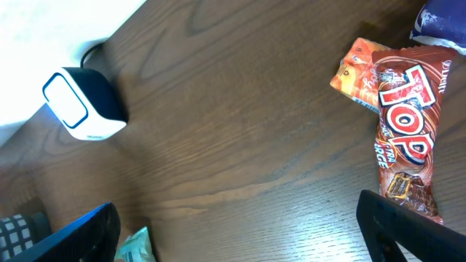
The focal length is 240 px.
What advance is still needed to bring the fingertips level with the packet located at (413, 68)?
About 11.7 cm
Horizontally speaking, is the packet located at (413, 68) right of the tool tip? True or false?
True
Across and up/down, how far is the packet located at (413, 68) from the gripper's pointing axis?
Right: 14.3 cm / up: 3.9 cm
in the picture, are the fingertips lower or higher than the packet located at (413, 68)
Lower
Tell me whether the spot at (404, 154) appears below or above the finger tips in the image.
Above
